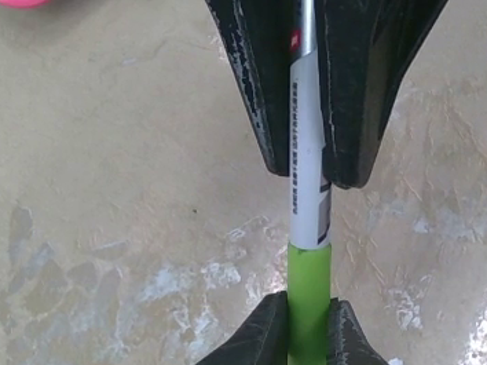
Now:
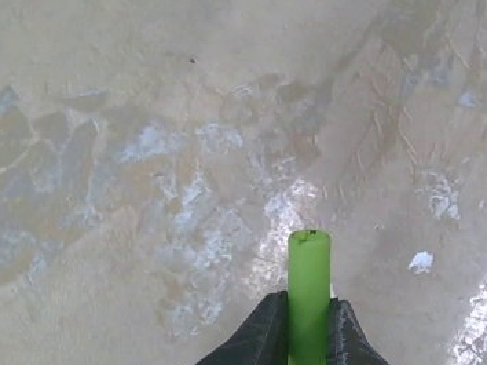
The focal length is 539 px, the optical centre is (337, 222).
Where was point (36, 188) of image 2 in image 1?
[74, 328]
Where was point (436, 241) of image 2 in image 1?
[405, 349]
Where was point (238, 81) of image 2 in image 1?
[233, 225]
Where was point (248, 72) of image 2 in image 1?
[241, 217]
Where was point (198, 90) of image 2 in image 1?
[201, 235]
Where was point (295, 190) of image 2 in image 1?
hidden
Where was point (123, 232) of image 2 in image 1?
[148, 360]
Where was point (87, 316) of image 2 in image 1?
out of view
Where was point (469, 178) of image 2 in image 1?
[428, 293]
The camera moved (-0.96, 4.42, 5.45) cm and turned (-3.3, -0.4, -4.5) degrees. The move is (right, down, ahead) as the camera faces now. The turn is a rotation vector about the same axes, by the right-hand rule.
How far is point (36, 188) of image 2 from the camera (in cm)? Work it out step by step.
In image 1: (74, 328)
Lens distortion: small
Without the rotation = (74, 328) rotated by (3.3, 0.4, 4.5) degrees = (75, 275)
Shift in y = 275 - 188 = 87 px
Pixels from centre = 275 - 222 = 53 px
Depth = (focal length × move down - pixels from centre × move ahead) / shift = (539 × 4.42 - 53 × 5.45) / 87 = (2382.38 - 288.85) / 87 = 2093.53 / 87 = 24.1 cm
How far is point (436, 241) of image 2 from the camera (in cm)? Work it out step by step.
In image 1: (405, 349)
Lens distortion: small
Without the rotation = (405, 349) rotated by (3.3, 0.4, 4.5) degrees = (399, 322)
Shift in y = 322 - 241 = 81 px
Pixels from centre = 322 - 222 = 100 px
Depth = (focal length × move down - pixels from centre × move ahead) / shift = (539 × 4.42 - 100 × 5.45) / 81 = (2382.38 - 545) / 81 = 1837.38 / 81 = 22.7 cm
